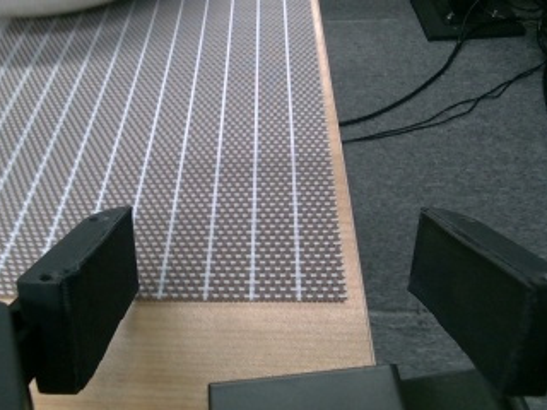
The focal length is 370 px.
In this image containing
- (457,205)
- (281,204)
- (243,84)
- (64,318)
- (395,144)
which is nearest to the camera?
(64,318)

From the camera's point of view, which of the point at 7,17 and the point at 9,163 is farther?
the point at 7,17

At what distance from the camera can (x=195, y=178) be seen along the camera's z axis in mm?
125

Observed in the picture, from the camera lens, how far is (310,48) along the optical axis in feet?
0.534

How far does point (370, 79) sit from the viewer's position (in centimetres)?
114.3

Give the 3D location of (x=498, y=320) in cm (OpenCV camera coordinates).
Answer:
(4.0, 2.1, 7.0)

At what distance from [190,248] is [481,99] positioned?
119.1cm

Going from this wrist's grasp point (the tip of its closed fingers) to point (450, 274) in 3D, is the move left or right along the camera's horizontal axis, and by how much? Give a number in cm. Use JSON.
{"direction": "right", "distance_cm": 3.8}

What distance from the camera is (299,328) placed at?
9.9 centimetres

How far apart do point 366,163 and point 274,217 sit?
2.926 ft

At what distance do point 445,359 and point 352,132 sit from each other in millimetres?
586

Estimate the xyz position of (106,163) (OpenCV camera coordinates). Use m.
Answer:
(-0.060, -0.015, 0.129)

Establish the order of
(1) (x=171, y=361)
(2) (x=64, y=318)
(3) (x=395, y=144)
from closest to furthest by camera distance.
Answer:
(2) (x=64, y=318)
(1) (x=171, y=361)
(3) (x=395, y=144)

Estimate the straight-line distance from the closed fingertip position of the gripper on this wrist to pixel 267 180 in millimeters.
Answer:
19

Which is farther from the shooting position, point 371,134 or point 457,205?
point 371,134

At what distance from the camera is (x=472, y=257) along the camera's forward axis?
0.076m

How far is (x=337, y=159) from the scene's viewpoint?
13.0 centimetres

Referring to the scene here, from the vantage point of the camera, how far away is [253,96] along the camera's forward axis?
0.482 feet

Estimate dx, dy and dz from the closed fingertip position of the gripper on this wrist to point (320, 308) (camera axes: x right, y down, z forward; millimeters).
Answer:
(13, 22, -11)

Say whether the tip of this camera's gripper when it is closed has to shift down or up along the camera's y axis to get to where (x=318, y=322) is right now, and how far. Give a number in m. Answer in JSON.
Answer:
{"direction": "down", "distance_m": 0.025}

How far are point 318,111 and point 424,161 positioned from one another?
0.909 meters

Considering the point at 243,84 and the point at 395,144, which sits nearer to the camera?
the point at 243,84

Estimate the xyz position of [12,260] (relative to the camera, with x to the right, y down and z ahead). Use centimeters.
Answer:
(-8.1, 1.7, 10.8)

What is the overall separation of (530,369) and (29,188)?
5.70 inches

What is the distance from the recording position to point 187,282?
0.345 feet

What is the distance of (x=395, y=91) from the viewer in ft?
3.650

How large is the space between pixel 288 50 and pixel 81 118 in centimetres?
9.1
